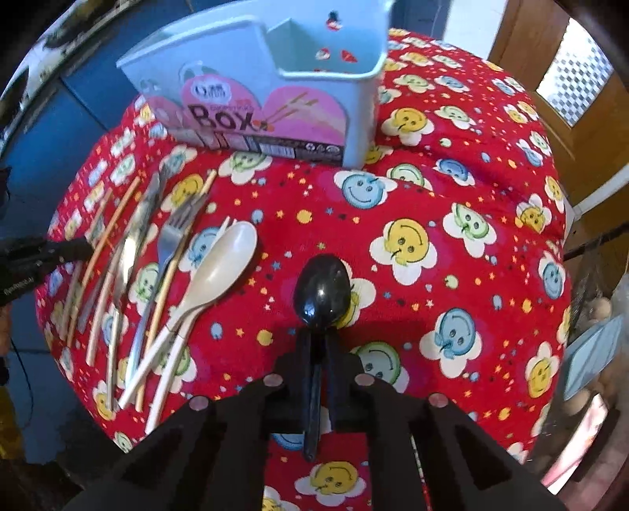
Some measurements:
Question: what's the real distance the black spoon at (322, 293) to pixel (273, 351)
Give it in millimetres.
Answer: Estimated: 43 millimetres.

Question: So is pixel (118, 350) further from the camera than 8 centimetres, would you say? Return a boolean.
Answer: true

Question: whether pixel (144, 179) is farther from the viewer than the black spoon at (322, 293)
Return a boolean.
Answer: true

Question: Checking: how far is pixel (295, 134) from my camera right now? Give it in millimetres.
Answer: It's 133 millimetres away.

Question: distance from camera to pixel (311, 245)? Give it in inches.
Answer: Approximately 5 inches.

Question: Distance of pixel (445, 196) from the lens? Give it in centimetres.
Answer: Around 14 centimetres.

